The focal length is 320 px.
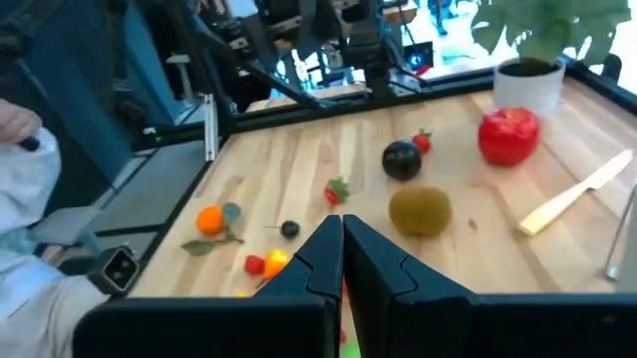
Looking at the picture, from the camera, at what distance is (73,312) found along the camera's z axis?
25.41 inches

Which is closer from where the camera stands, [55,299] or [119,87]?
[55,299]

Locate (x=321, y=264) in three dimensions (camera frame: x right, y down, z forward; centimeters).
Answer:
(0.1, 1.9, 7.1)

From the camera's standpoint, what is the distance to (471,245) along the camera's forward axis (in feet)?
1.196

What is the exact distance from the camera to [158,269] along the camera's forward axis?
451 mm

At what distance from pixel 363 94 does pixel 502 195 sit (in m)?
0.402

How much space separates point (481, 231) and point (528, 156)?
0.145m

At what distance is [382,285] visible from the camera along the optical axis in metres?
0.063

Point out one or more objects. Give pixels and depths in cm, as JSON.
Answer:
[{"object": "dark plum", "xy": [400, 158], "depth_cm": 46.7}]

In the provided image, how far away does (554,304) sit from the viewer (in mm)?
35

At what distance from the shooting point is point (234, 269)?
1.372 ft

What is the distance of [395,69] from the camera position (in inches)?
27.54

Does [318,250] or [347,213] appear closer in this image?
[318,250]

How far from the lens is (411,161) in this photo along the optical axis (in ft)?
1.525

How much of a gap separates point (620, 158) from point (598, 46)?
0.146 metres

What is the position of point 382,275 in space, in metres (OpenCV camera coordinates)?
(0.013, 0.020, 0.065)

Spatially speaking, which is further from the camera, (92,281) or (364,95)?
(364,95)

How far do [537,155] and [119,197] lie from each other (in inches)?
105.77
